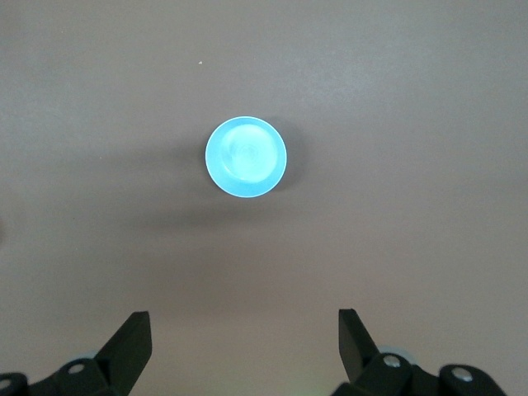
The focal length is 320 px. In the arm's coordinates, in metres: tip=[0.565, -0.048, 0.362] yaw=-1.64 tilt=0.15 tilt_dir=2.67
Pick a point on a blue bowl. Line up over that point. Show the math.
Blue bowl: pixel (246, 148)
Where the gripper would land: (269, 181)
Offset right in the picture ~ -0.038 m
Offset up in the picture ~ 0.047 m
Picture right, in the arm's axes = (cos(yaw), sin(yaw)) = (cos(-1.64), sin(-1.64)) = (-0.069, -0.998)
Picture up, in the arm's axes = (-sin(yaw), cos(yaw)) = (0.998, -0.069)
Move = offset right * picture right + offset up * picture up = -0.038 * (-0.069, -0.998) + 0.047 * (0.998, -0.069) = (0.050, 0.035) m
New position = tip + move = (0.565, -0.048) + (0.050, 0.035) = (0.615, -0.013) m
Length of the move = sqrt(0.050**2 + 0.035**2) = 0.061 m
Lined up before the move (within 0.02 m)? 0.061 >= 0.02, so no
